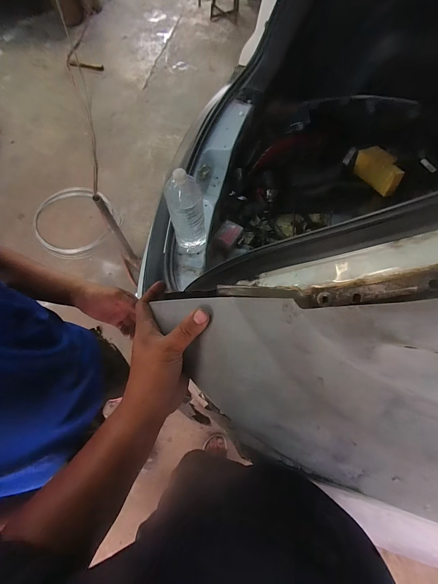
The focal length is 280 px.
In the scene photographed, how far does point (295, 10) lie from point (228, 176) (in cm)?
58.9

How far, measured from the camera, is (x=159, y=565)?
411mm

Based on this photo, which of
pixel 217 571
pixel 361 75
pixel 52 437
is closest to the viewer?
pixel 217 571

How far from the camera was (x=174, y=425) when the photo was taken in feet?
4.345

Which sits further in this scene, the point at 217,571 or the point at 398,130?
the point at 398,130

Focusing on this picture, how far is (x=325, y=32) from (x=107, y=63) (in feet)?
5.436

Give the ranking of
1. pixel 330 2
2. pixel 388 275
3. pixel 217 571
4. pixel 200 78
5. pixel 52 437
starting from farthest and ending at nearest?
pixel 200 78
pixel 330 2
pixel 52 437
pixel 217 571
pixel 388 275

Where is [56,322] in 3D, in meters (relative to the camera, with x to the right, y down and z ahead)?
(-0.312, 0.059, 0.538)

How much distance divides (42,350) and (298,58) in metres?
1.323

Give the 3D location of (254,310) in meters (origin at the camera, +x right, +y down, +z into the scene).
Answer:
(0.038, 0.020, 0.302)

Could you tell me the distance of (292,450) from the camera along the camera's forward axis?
327 millimetres

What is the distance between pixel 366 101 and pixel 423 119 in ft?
0.697

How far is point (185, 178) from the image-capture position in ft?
2.128

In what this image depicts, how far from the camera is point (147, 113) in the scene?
1.932 metres

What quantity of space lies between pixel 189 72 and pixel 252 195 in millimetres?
1552

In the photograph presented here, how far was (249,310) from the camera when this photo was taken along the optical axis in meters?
0.304

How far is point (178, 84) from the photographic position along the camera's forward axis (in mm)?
2039

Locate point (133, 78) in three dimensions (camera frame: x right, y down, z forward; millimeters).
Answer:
(-603, -1503, 1974)

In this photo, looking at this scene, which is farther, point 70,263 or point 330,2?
point 70,263

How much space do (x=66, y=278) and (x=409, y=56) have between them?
1.301 meters

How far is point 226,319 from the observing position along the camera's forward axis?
1.026ft

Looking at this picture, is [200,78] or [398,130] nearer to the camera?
[398,130]

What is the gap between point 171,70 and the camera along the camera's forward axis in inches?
80.37
